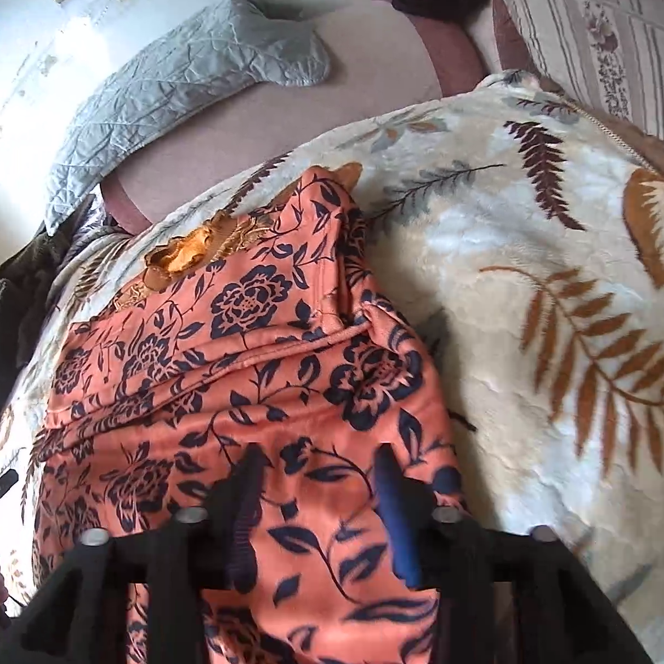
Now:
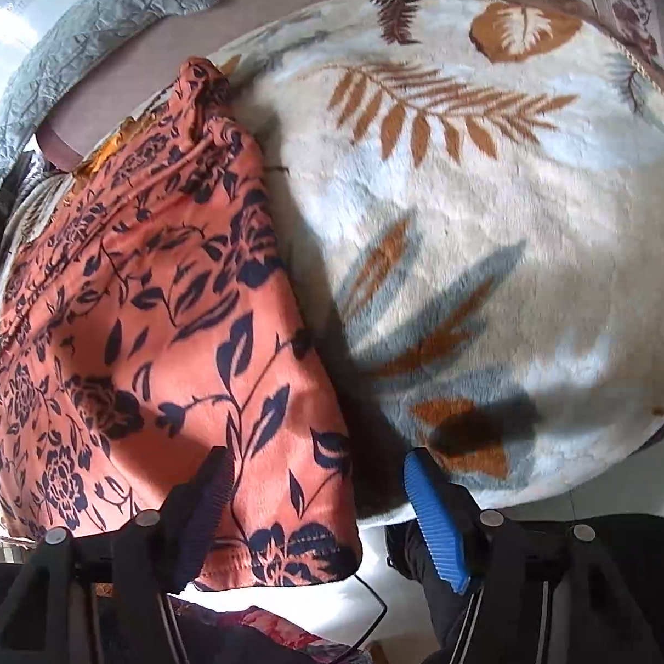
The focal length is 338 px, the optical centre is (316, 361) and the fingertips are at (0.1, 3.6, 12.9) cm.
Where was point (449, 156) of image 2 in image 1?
[629, 464]
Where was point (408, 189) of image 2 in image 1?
[593, 505]
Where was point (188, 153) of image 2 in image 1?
[331, 336]
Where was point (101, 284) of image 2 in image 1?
[212, 477]
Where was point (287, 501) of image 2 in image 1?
out of view
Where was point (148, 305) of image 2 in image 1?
[297, 548]
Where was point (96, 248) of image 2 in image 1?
[202, 425]
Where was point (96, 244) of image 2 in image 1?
[200, 415]
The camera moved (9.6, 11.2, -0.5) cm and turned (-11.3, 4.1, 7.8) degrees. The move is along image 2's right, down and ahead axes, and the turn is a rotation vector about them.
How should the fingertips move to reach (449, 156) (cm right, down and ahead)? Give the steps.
In image 1: (629, 464)
Lens distortion: too large to triangulate
Depth ≈ 13.8 cm
Right of the camera ≈ 6.7 cm
Down from the camera ≈ -10.4 cm
Offset = (right, down, depth) - fingertips = (6.7, -10.4, 13.8) - (0.1, 3.6, 12.9) = (6.6, -14.0, 0.9) cm
Is that point where the fingertips would close? no
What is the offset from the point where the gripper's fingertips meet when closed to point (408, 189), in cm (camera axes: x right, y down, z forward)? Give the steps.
In image 1: (593, 505)
Lens distortion: too large to triangulate
Depth ≈ 14.2 cm
Right of the camera ≈ 4.4 cm
Down from the camera ≈ -8.2 cm
Offset = (right, down, depth) - fingertips = (4.4, -8.2, 14.2) - (0.1, 3.6, 12.9) = (4.3, -11.8, 1.3) cm
Is that point where the fingertips would close? no
